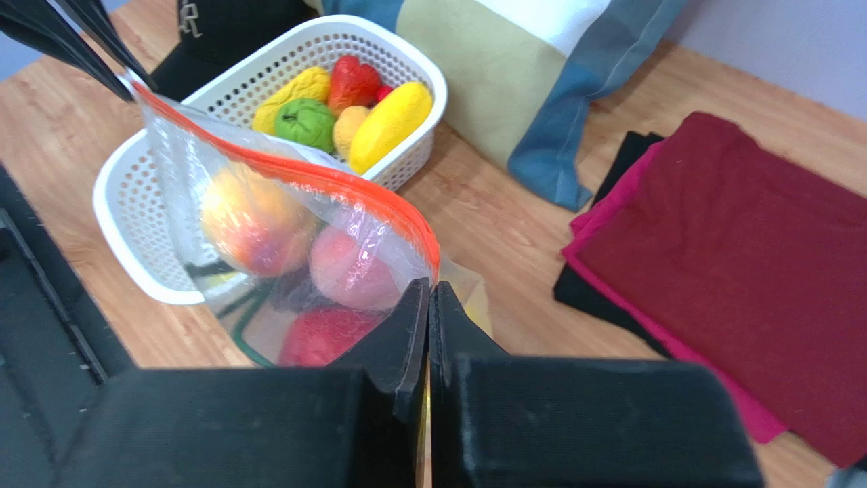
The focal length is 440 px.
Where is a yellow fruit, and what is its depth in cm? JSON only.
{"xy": [398, 114], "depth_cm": 43.0}
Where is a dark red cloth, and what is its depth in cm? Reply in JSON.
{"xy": [729, 251], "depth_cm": 37.3}
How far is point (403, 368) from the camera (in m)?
0.079
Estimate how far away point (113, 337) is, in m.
0.472
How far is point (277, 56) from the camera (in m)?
0.515
